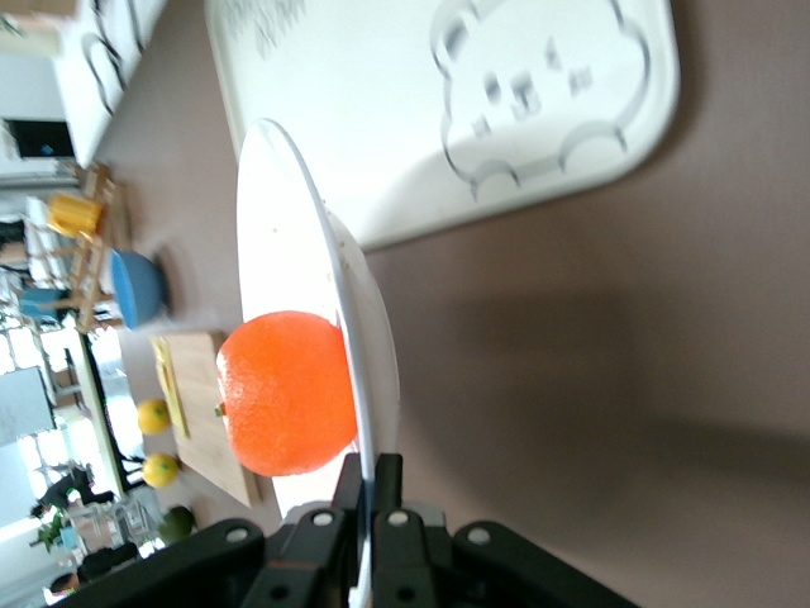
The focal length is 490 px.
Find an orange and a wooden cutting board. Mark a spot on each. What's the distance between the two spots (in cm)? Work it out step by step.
Orange: pixel (282, 366), depth ≈ 18.6 cm
Wooden cutting board: pixel (204, 450), depth ≈ 77.0 cm
Offset in the image plane ≈ 34.2 cm
Depth offset = 77.0 − 18.6 = 58.4 cm
Total distance = √(offset in the image plane² + depth offset²) = √(34.2² + 58.4²) = 67.7 cm
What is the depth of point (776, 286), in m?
0.175
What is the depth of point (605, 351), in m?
0.230
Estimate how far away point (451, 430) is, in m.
0.325
